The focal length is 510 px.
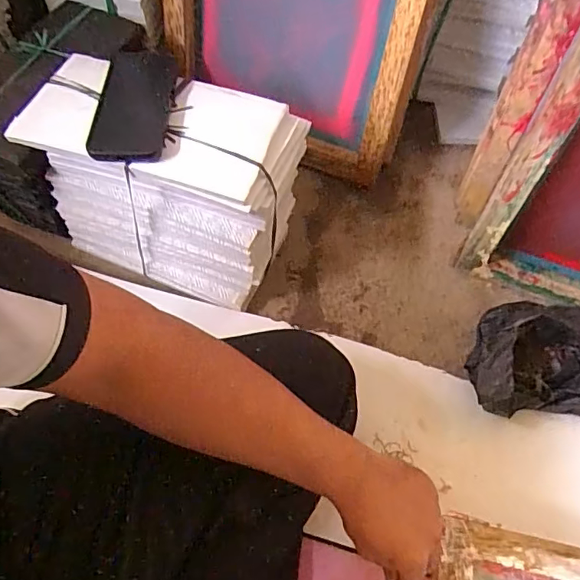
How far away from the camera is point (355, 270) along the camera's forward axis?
76.1cm

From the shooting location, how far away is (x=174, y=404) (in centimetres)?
41.0

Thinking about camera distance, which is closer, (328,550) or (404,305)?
(328,550)

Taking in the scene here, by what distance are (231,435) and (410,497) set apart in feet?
0.55

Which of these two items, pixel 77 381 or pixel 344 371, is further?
pixel 344 371

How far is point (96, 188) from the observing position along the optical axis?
639 millimetres

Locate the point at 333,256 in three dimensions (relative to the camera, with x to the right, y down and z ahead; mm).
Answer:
(67, -52, 773)

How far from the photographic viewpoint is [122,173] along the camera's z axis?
611 mm

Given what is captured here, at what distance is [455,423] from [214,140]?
17.94 inches

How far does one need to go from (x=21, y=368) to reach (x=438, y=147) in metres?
0.73

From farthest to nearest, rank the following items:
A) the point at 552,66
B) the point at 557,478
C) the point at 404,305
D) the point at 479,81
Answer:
the point at 479,81 → the point at 404,305 → the point at 557,478 → the point at 552,66

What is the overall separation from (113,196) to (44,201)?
0.11 meters

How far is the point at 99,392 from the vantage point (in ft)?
1.27

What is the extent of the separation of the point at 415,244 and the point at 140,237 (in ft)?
1.34

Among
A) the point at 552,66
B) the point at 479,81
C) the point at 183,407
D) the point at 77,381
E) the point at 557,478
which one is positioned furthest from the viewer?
the point at 479,81

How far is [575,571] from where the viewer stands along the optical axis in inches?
21.16

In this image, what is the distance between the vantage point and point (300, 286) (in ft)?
2.45

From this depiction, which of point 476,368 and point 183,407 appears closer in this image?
point 183,407

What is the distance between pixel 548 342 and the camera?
0.63 meters

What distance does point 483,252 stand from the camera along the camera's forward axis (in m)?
0.70

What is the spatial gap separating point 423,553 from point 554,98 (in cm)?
44.2

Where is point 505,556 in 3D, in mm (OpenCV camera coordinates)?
(229, 283, 542)

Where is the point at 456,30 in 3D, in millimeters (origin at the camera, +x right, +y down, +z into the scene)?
(256, -400, 770)
